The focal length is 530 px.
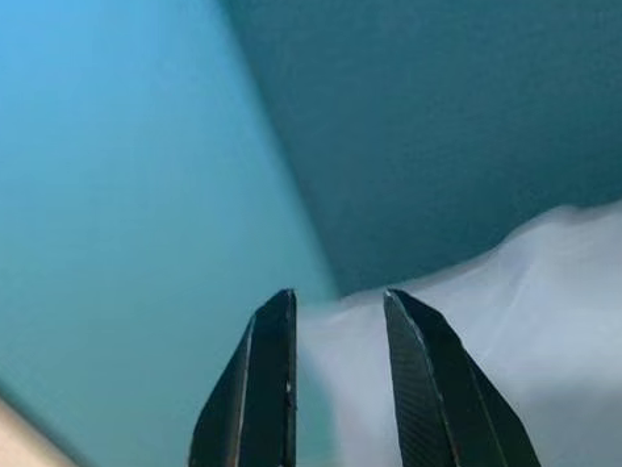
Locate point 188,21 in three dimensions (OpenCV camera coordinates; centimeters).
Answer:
(-9.1, -15.7, 39.4)

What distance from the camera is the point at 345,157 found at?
14.14 inches

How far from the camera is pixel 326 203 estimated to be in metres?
0.379

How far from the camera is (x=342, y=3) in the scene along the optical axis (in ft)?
1.015

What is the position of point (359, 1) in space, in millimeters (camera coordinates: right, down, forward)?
(28, -133, 309)

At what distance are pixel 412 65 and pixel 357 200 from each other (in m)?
0.098

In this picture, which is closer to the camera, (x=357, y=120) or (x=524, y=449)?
(x=524, y=449)

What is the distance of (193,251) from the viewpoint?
50.1 centimetres

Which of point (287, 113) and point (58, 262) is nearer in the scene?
point (287, 113)

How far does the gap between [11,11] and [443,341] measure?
0.421 meters

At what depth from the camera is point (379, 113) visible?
0.343 meters

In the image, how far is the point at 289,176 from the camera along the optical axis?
370 millimetres

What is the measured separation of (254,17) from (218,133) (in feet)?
0.461

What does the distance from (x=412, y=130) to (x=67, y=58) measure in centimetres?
26.6

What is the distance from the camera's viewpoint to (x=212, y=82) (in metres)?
0.418

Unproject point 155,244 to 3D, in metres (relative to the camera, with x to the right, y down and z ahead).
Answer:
(-0.144, 0.010, 0.494)

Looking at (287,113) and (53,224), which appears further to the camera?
(53,224)

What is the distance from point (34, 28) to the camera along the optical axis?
39.2 centimetres

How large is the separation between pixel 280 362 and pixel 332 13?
0.896 feet

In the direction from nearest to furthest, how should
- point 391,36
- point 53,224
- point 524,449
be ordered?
point 524,449, point 391,36, point 53,224

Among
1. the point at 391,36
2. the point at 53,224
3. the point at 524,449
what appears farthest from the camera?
the point at 53,224

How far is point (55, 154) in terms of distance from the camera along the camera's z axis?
0.445m

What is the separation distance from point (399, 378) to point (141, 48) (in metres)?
0.377
